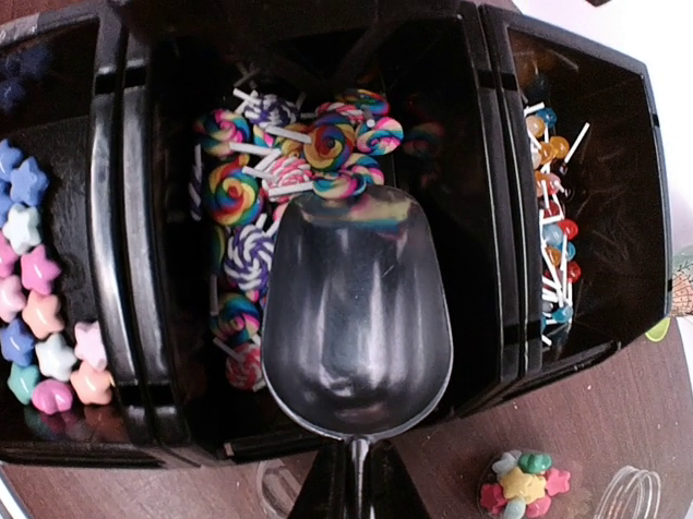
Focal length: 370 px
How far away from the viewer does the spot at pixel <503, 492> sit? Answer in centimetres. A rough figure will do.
21 cm from the camera.
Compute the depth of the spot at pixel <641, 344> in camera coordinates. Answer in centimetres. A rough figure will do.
Close to 35 cm.
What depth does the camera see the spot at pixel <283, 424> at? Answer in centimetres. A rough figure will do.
Roughly 14 cm.
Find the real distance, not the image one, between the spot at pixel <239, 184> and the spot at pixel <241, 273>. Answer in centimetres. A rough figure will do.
4 cm
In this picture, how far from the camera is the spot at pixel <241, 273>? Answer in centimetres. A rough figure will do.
Somewhere near 15 cm.
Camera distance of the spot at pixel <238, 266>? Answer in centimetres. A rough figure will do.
The depth is 15 cm.
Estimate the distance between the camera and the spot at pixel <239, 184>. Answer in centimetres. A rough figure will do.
About 14 cm.
